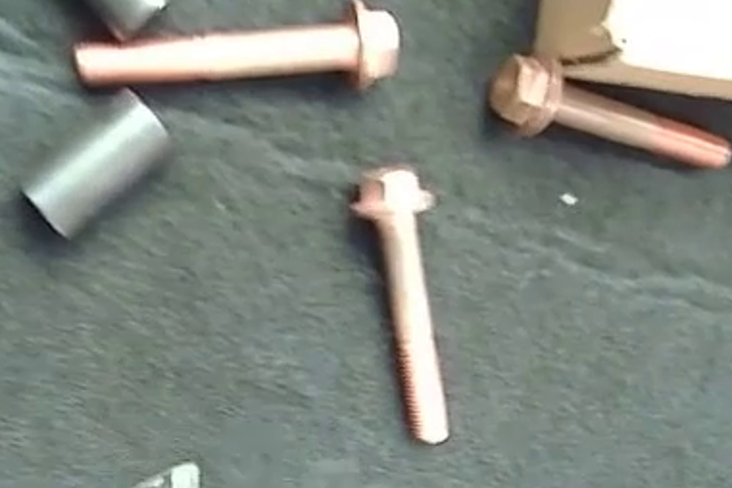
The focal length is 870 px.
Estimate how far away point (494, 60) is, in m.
0.213
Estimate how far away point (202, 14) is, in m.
0.192
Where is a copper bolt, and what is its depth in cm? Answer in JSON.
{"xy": [390, 195], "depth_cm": 20.8}
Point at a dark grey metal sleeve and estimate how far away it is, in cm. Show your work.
Pixel: (122, 146)
Opposite edges: (42, 216), (153, 115)
Size in the image = √((153 - 42)² + (216 - 115)²) = 150 px
Physical size ≈ 3.3 cm
Depth = focal length · physical size / size in the image = 870 · 3.3 / 150 = 19.1 cm
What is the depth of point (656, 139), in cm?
22.4
